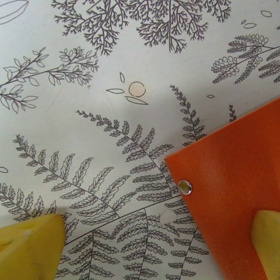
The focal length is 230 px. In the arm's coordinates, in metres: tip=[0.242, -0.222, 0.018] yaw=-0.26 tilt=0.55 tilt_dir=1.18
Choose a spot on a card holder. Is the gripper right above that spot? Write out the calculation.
Card holder: at (270, 175)
Where the gripper would land: (158, 219)
Error right in the image ≈ 0.046 m
Error up in the image ≈ 0.019 m
Image right, in the arm's axes = (cos(yaw), sin(yaw)) = (cos(-0.26), sin(-0.26)) = (0.966, -0.257)
Image up, in the arm's axes = (-sin(yaw), cos(yaw)) = (0.257, 0.966)
Move = error right · image right + error up · image up = 0.046 · (0.966, -0.257) + 0.019 · (0.257, 0.966) = (0.049, 0.007) m
New position = tip + move = (0.242, -0.222) + (0.049, 0.007) = (0.291, -0.215) m
Length of the move = √(0.049² + 0.007²) = 0.049 m
Lined up (within 0.02 m)? 0.049 ≥ 0.02, so no
